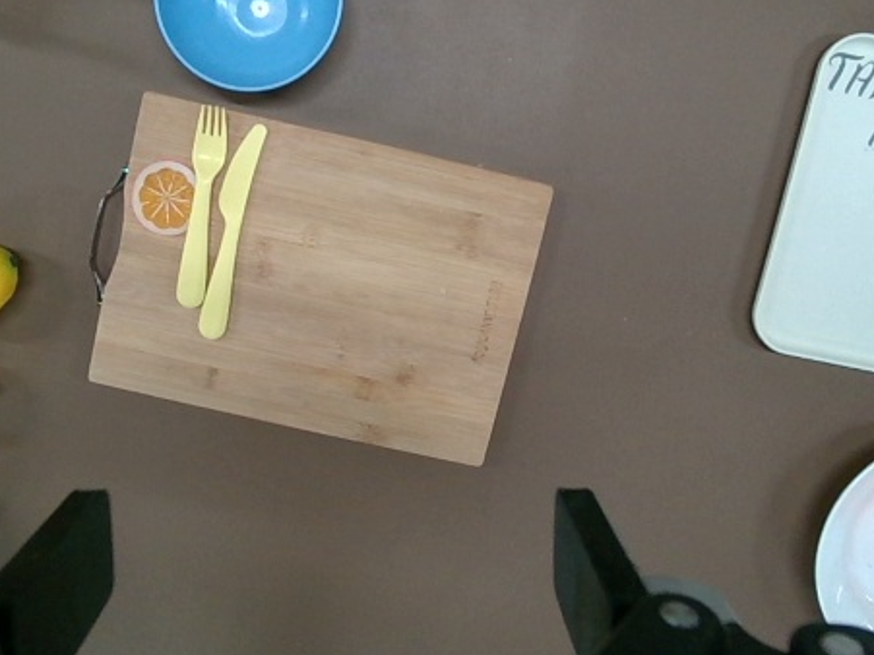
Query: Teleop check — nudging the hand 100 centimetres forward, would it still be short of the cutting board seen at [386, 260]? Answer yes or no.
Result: no
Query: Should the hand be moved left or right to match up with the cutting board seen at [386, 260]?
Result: right
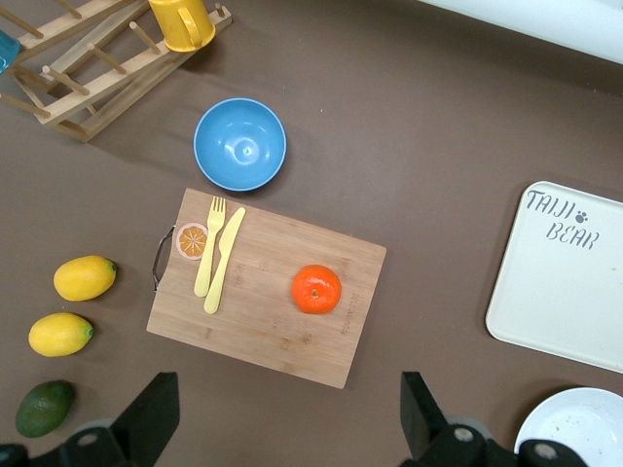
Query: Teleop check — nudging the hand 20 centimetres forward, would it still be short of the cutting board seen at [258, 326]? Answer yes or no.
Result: yes
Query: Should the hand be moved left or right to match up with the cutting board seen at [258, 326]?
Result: left
